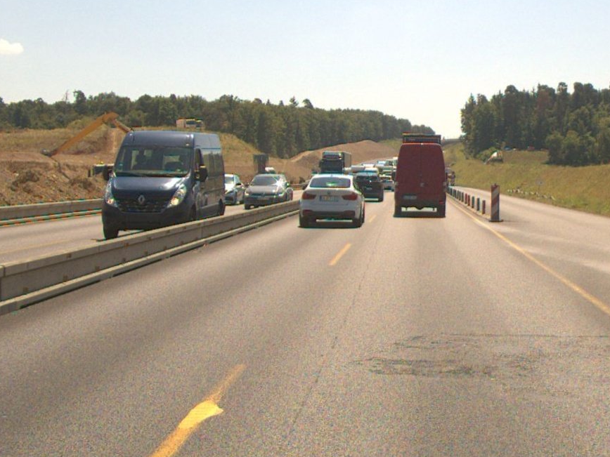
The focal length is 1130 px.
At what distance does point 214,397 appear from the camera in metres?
8.03

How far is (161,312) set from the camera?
1286 cm

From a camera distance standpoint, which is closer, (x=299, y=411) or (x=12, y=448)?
(x=12, y=448)

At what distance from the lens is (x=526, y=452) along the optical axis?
6353mm

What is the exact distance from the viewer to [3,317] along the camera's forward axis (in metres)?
12.4

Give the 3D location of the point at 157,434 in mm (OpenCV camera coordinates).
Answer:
(-852, 1149, 6856)

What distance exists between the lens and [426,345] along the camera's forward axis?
10351 mm

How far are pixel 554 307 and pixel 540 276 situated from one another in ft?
13.5

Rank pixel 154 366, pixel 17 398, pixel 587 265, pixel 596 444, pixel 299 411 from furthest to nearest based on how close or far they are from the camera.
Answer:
1. pixel 587 265
2. pixel 154 366
3. pixel 17 398
4. pixel 299 411
5. pixel 596 444

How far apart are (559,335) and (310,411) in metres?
4.10

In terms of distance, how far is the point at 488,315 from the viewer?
12462mm

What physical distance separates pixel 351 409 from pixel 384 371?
1.43 metres

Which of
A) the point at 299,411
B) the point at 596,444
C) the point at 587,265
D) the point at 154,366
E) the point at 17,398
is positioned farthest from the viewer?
the point at 587,265

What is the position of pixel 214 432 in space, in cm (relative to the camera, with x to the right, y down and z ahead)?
(-52, 114, 682)

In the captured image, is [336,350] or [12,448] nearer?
[12,448]

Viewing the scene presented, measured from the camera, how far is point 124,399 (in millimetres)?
7982

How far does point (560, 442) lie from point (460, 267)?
12255 millimetres

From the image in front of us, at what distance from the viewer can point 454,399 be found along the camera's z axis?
7804 millimetres

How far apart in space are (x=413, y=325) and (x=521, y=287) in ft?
14.1

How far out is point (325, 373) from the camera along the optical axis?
8998mm

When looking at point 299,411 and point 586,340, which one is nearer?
point 299,411

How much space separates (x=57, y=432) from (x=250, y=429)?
1.13m

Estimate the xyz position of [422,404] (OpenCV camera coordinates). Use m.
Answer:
(0.78, 1.12, 7.60)
